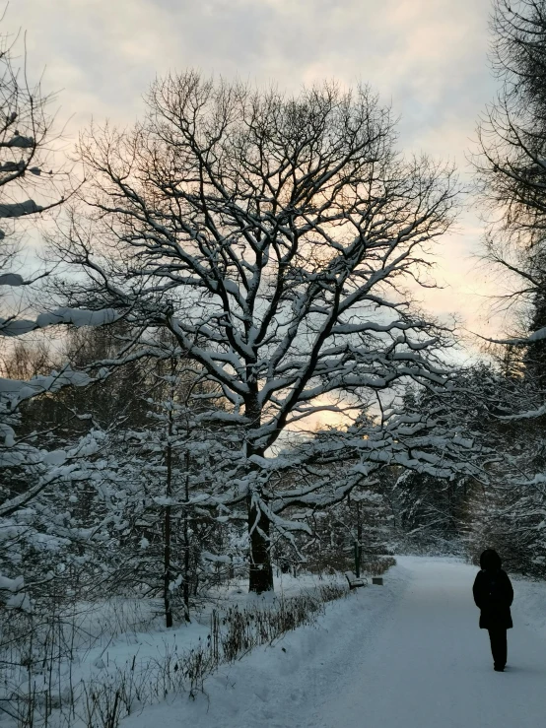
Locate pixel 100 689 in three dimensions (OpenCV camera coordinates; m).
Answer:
(-1.80, 3.39, 5.61)

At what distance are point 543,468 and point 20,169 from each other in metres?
17.3

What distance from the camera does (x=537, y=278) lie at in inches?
427

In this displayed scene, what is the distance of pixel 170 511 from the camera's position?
9.70m

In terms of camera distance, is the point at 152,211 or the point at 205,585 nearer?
the point at 205,585

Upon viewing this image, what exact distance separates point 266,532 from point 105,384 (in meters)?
5.50

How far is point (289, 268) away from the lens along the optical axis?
13.0 metres

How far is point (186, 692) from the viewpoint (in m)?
4.82

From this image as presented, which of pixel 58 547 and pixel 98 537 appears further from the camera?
pixel 98 537

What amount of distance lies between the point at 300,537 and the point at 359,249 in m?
14.0

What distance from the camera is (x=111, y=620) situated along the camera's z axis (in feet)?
34.4

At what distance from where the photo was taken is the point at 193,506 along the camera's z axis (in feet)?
33.2

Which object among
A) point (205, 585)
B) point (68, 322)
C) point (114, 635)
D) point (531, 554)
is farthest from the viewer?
point (531, 554)

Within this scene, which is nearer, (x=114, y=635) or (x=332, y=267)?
(x=114, y=635)

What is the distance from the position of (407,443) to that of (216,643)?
7518 mm

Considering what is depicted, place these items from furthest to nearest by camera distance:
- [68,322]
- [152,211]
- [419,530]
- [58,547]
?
[419,530], [152,211], [58,547], [68,322]

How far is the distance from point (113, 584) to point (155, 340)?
5.73 m

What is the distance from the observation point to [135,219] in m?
13.5

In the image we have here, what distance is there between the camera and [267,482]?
12.4 m

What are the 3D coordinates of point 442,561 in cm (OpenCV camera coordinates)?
(1376, 1605, 4384)

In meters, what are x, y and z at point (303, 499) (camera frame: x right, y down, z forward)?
(0.74, 3.34, 13.23)

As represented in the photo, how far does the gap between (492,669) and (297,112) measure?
12273mm

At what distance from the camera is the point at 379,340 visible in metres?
14.3
